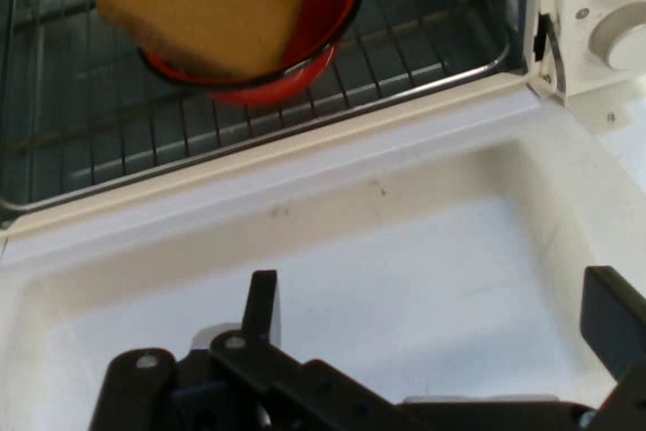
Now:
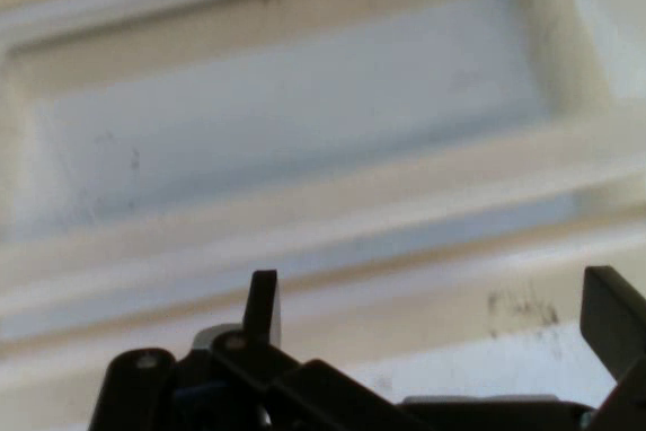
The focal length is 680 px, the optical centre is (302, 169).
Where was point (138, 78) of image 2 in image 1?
[151, 298]
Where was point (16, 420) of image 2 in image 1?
out of view
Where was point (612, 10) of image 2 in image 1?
[608, 240]
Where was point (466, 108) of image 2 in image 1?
[475, 327]
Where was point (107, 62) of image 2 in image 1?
[121, 284]
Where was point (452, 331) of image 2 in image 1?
out of view
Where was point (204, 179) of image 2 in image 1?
hidden
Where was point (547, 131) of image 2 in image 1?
hidden
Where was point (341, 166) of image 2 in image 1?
hidden
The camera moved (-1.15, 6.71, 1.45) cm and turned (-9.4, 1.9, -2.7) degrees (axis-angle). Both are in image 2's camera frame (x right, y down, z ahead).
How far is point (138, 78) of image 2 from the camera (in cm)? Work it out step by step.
Match in image 1: (151, 298)
Lens distortion: small
Corrected for the turn = (151, 298) rotated by (9.4, -1.9, 2.7) degrees = (127, 178)
Disparity in y = 178 − 78 = 100 px
Pixels from centre = 178 − 169 = 9 px
Depth = (focal length × move down − pixels from centre × move ahead) ÷ disparity = (680 × 6.71 − 9 × 1.45) ÷ 100 = (4562.8 − 13.05) ÷ 100 = 4549.75 ÷ 100 = 45.5 cm
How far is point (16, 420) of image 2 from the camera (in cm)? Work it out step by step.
Match in image 1: out of view, so can't triangulate
Depth ≈ 36.8 cm
